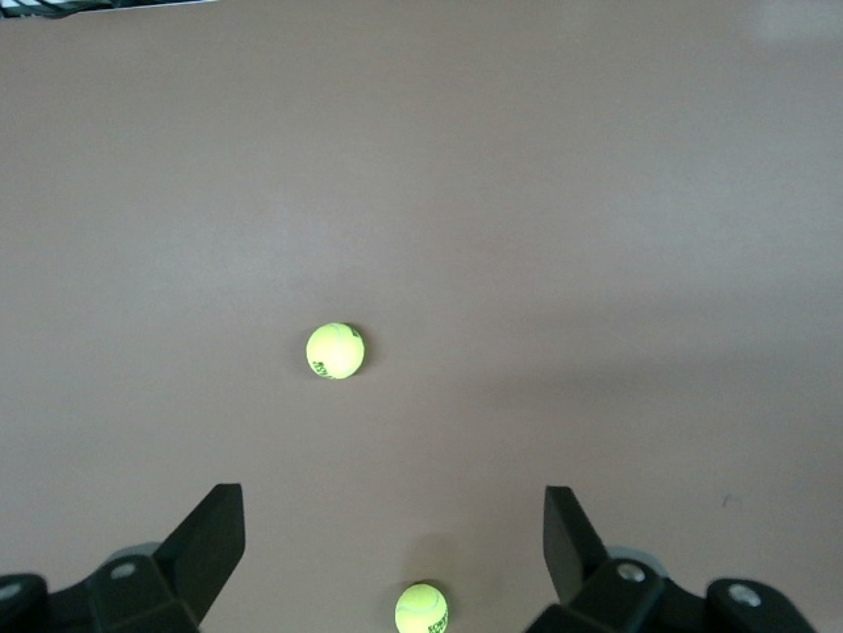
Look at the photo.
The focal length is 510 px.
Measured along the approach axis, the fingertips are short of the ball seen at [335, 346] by 43.3 cm.
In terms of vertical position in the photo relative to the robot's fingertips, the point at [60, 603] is further down.
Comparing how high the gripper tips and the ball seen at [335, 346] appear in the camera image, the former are lower.
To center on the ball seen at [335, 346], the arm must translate left.
